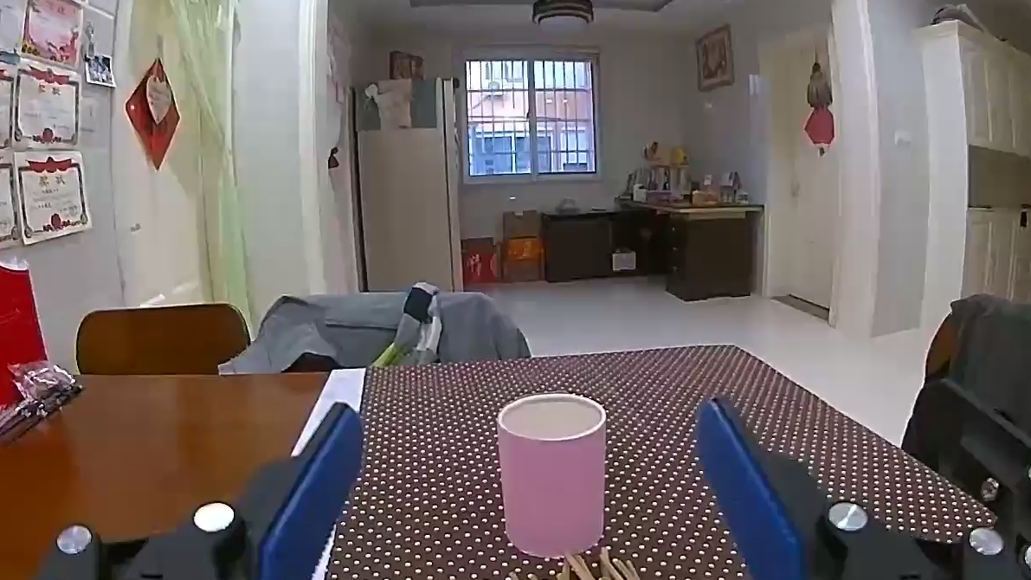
With the least rotation, the arm should get the brown polka-dot cloth at (769, 397) off the edge of the image. Should the camera yaw left or right?
left
Sweeping your eyes across from the left edge, would the brown polka-dot cloth at (769, 397) be seen before or after the midpoint?
after
